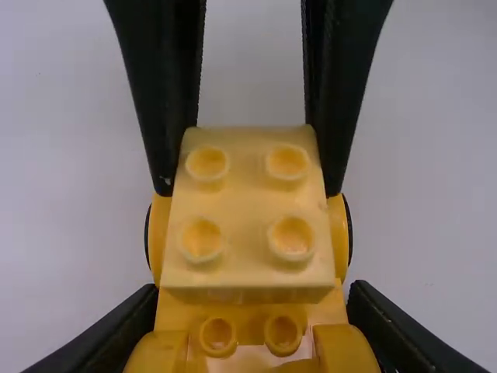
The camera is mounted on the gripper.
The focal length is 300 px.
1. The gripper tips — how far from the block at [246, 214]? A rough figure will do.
~4 cm.
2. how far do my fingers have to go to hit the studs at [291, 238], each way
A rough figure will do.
Right: 1 cm, then up: 4 cm, then back: 2 cm.
